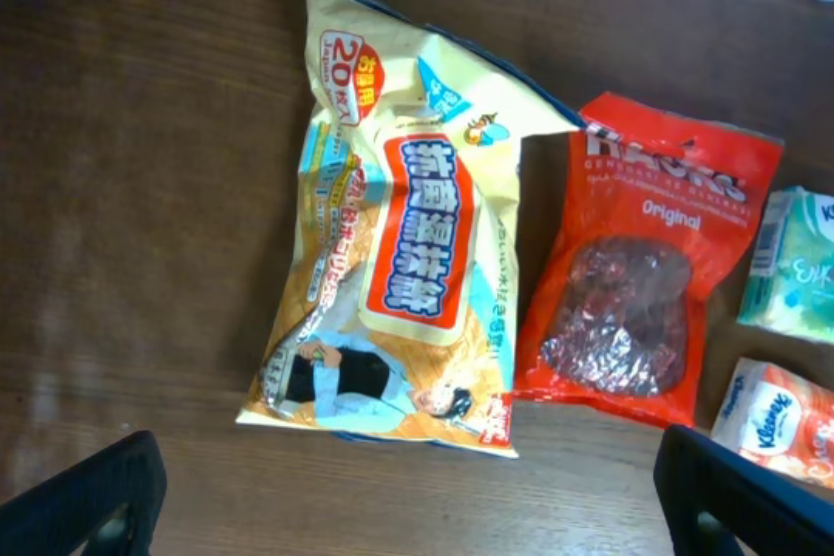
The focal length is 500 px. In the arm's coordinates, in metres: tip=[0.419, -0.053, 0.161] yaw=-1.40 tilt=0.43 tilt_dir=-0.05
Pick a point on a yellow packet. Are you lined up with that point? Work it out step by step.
Yellow packet: at (389, 365)
Going straight down, the gripper lands at: (382, 344)
Gap right in the picture ≈ 0.004 m
Gap up in the picture ≈ -0.009 m
Picture right, in the arm's axes = (cos(yaw), sin(yaw)) = (cos(-1.40), sin(-1.40)) = (0.170, -0.985)
Picture up, in the arm's axes = (-sin(yaw), cos(yaw)) = (0.985, 0.170)
Move = gap right · picture right + gap up · picture up = 0.004 · (0.170, -0.985) + (-0.009) · (0.985, 0.170) = (-0.008, -0.005) m
New position = tip + move = (0.419, -0.053) + (-0.008, -0.005) = (0.411, -0.058) m
Distance to move = √((-0.008)² + (-0.005)²) = 0.009 m
Lined up (within 0.02 m)? 0.009 < 0.02, so yes
